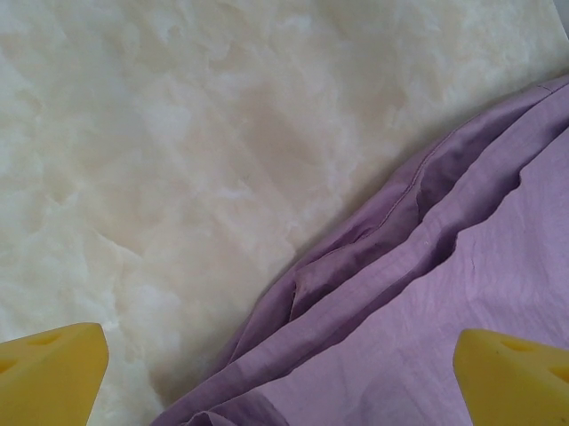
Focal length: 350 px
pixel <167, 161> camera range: 176 mm
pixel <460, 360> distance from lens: 93 mm
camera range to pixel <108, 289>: 168 mm
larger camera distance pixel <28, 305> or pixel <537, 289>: Pixel <537, 289>
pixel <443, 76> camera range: 240 mm
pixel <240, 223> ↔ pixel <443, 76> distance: 175 mm
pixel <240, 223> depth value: 191 mm
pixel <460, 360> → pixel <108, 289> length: 151 mm
